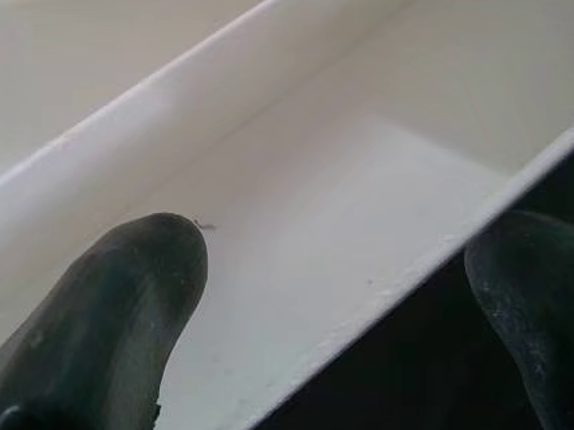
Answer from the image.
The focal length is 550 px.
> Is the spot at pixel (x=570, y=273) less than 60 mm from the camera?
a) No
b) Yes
a) No
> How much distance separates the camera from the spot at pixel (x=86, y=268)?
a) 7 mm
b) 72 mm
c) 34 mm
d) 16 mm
b) 72 mm
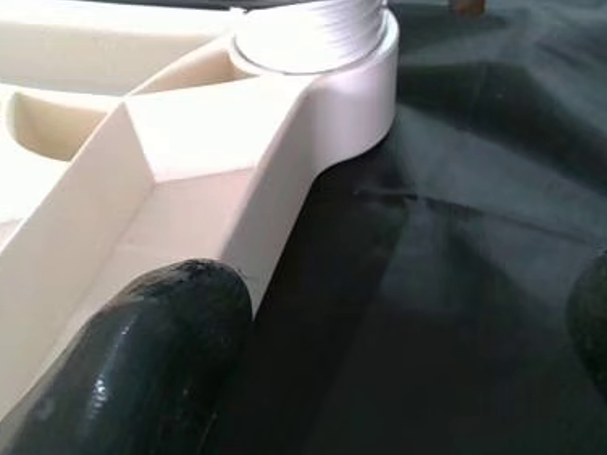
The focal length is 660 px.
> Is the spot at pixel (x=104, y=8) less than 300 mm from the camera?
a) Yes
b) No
a) Yes
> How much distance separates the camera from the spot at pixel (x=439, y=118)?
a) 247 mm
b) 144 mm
a) 247 mm
